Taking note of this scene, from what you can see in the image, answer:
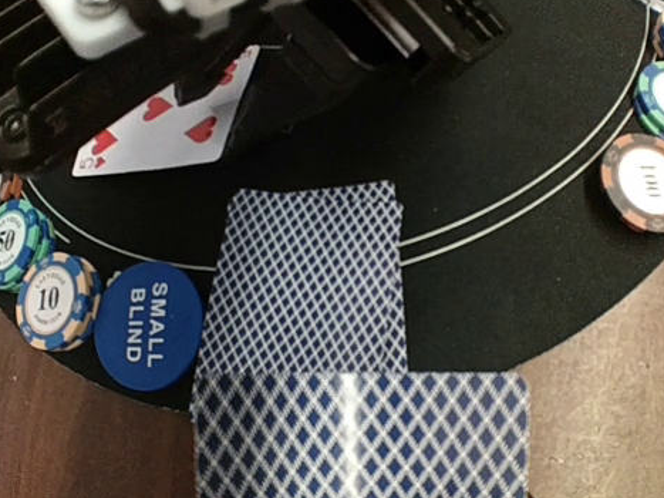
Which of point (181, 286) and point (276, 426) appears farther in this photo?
point (181, 286)

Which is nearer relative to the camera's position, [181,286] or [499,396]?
[499,396]

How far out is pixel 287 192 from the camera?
17.5cm

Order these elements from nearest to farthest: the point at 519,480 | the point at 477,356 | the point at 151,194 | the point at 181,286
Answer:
the point at 519,480, the point at 477,356, the point at 181,286, the point at 151,194

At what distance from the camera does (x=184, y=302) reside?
165mm

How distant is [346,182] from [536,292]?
77mm

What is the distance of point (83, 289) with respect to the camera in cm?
16.8

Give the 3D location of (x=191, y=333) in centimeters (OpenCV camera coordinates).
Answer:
(-4.9, 2.9, 16.1)

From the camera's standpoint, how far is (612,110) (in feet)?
0.535

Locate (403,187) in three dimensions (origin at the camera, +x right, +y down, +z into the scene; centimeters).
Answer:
(2.5, -2.2, 16.8)

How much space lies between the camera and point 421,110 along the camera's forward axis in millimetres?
178

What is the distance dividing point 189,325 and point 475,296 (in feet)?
0.321

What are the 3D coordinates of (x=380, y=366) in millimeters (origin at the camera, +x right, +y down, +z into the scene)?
(15, 36, 143)

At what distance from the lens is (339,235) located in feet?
0.537

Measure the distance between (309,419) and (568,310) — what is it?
11.1cm

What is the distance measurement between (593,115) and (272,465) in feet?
0.560

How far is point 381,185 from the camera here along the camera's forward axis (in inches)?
6.61

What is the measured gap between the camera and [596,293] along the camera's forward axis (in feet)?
0.469

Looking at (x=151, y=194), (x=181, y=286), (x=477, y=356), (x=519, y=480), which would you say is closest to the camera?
(x=519, y=480)

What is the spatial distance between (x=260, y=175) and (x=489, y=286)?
93 mm

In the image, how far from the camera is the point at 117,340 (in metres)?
0.165

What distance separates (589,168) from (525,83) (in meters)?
0.044

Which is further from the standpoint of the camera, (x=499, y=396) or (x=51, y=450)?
(x=51, y=450)
